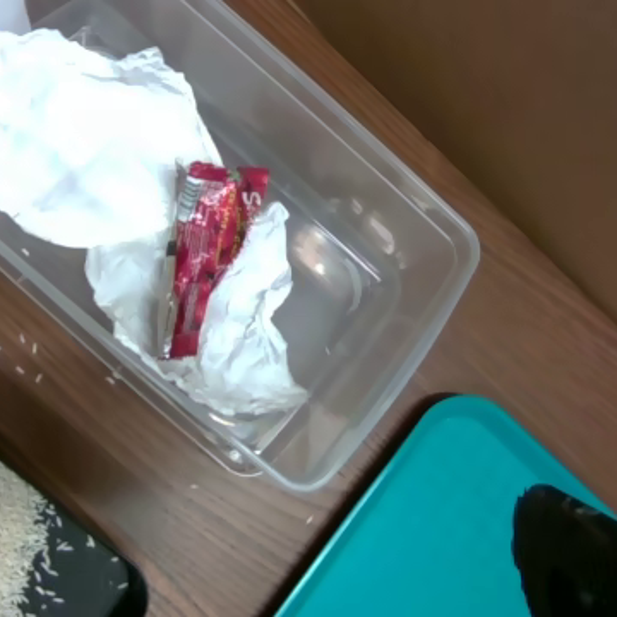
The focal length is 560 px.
Input: Tool tip moves 20 cm along its heading. Still short of the red wrapper @ (221,194) afterwards? Return a boolean.
Output: True
Input: what's the side-to-side gap from the fingers to the red wrapper @ (221,194)
[cm]
Output: Left by 2.0 cm.
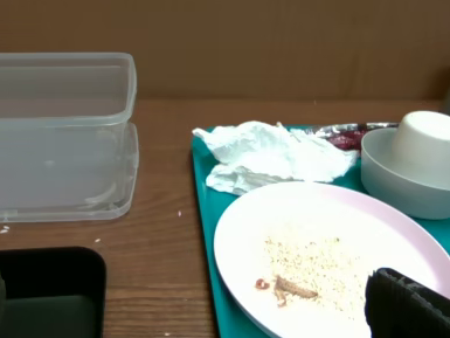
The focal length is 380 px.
Input: Tool tip moves 38 cm along its heading. Still short of the plate @ (392,242) afterwards? Return a boolean.
Output: False
Input: what's the side-to-side gap from the fingers to the white cup @ (434,136)
[cm]
Output: Right by 22.4 cm.
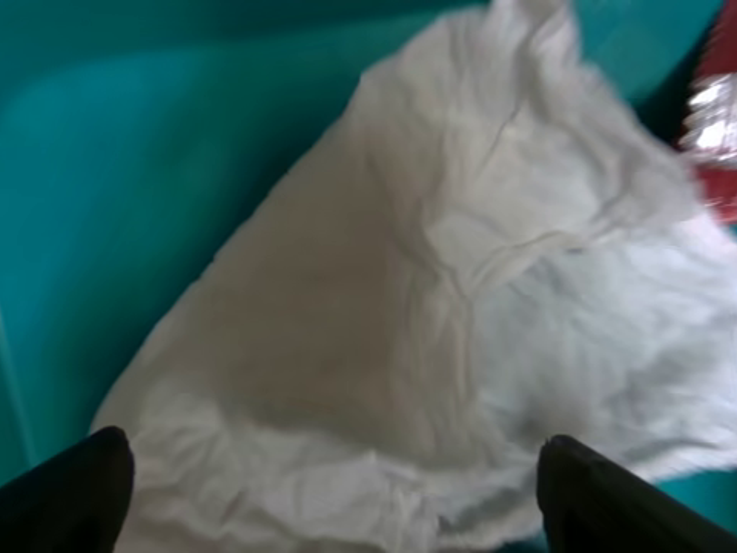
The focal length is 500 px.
Input: Tool tip moves 2 cm along its heading. Still short of the teal plastic tray @ (79,131) afterwards? Return a boolean.
Output: True
Input: what's the side-to-side gap from the fingers to the teal plastic tray @ (79,131)
[cm]
Output: Left by 5.2 cm.
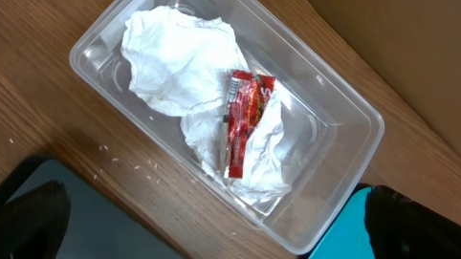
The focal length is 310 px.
Input: Tool tip moves 41 cm along its heading. Still short of the red wrapper @ (251,87) afterwards? Return a boolean.
Output: False
Input: what's the side-to-side gap from the fingers to the red wrapper @ (251,87)
[cm]
Output: Right by 4.1 cm.
